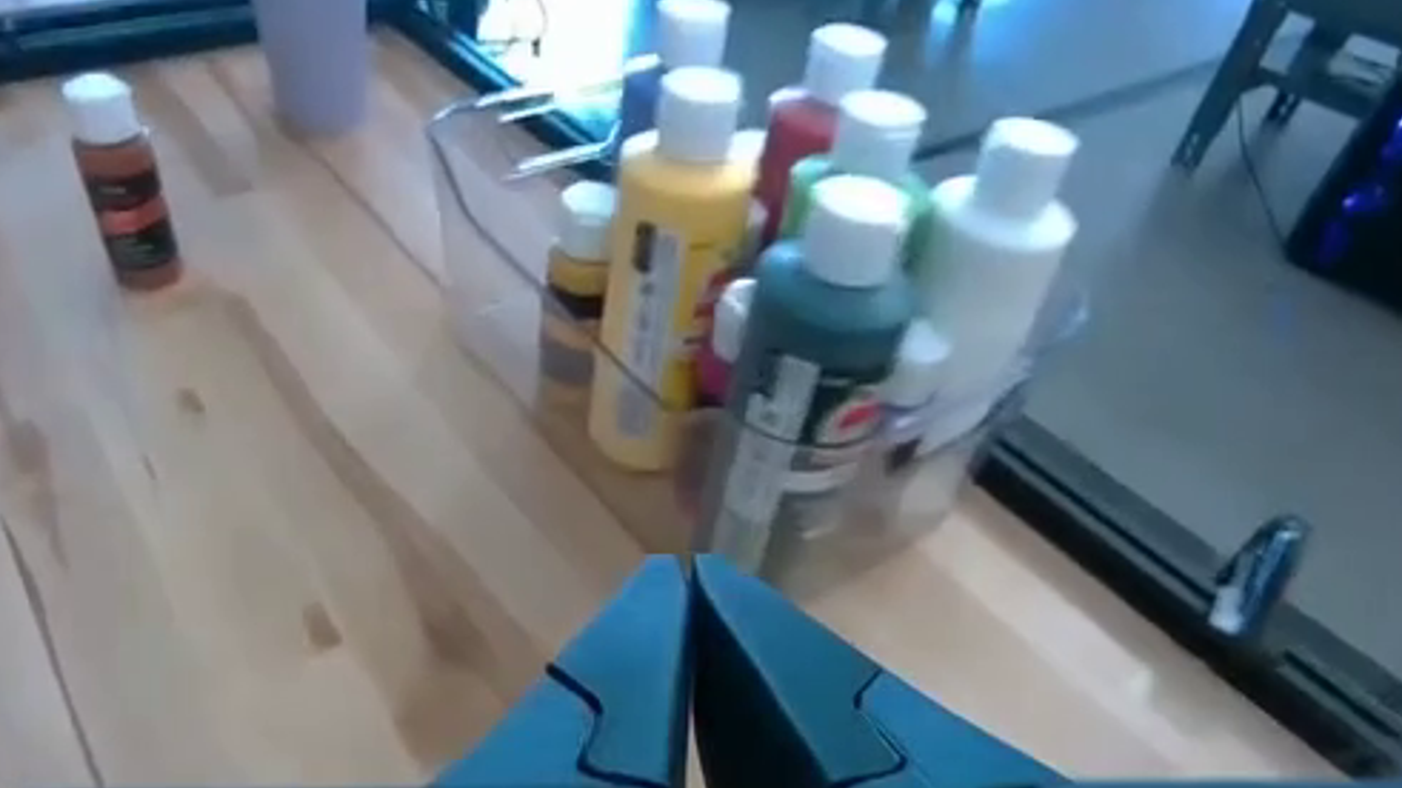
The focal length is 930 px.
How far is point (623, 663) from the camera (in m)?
0.08
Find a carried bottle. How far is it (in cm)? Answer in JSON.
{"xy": [683, 178], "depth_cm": 31.6}
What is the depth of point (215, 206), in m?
0.53
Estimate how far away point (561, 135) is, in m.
0.61
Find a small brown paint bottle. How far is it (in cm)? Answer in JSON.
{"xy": [112, 141], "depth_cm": 41.6}
